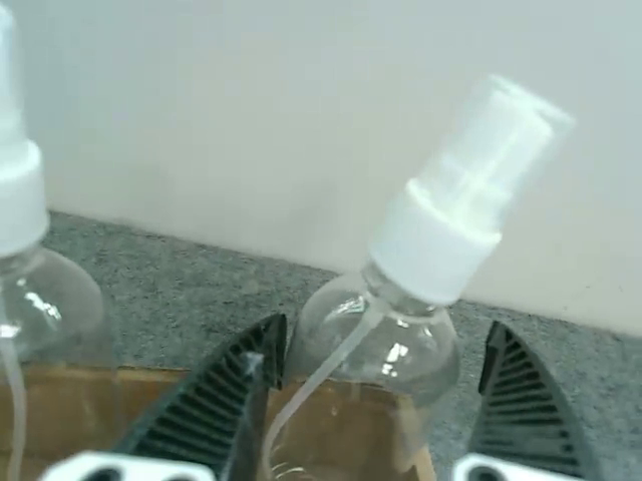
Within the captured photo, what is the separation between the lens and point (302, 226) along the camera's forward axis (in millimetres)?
272

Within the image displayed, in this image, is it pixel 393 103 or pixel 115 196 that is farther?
pixel 115 196

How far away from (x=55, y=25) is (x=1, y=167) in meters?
0.209

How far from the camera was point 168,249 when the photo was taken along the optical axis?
0.275 m

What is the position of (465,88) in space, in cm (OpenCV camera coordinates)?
(6.5, -7.4, 22.0)

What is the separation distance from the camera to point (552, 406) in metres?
0.089

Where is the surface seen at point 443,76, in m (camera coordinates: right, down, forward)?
(0.054, -0.079, 0.219)

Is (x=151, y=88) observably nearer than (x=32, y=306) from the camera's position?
No

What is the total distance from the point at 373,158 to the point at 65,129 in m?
0.182

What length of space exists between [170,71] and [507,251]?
209 millimetres

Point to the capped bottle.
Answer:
(375, 360)

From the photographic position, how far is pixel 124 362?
20.1 centimetres

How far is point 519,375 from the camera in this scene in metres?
0.099

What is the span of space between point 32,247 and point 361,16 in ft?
0.580

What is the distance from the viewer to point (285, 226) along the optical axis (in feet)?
0.900

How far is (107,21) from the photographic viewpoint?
9.12 inches

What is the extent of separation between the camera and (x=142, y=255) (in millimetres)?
267

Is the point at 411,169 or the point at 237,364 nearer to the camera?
the point at 237,364
